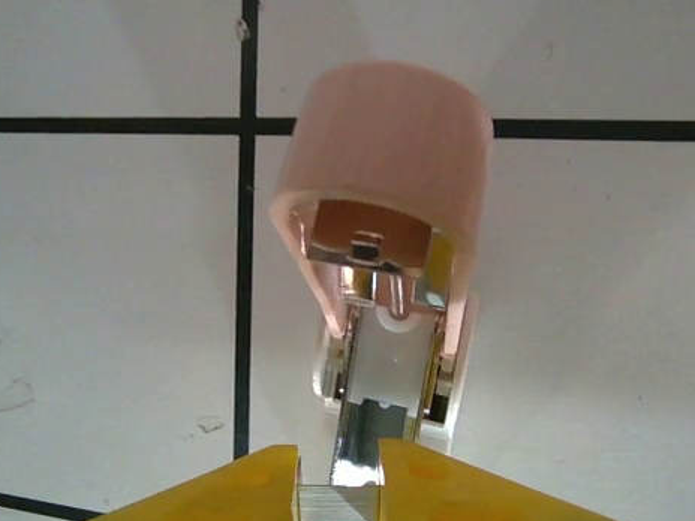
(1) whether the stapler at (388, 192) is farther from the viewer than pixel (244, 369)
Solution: no
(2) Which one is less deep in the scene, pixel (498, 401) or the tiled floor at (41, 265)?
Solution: pixel (498, 401)
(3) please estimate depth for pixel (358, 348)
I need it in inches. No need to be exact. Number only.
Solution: 4
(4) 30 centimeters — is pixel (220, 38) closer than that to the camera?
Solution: yes
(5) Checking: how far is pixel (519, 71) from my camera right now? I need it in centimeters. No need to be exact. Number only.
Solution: 12
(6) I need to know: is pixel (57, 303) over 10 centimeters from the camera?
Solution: yes
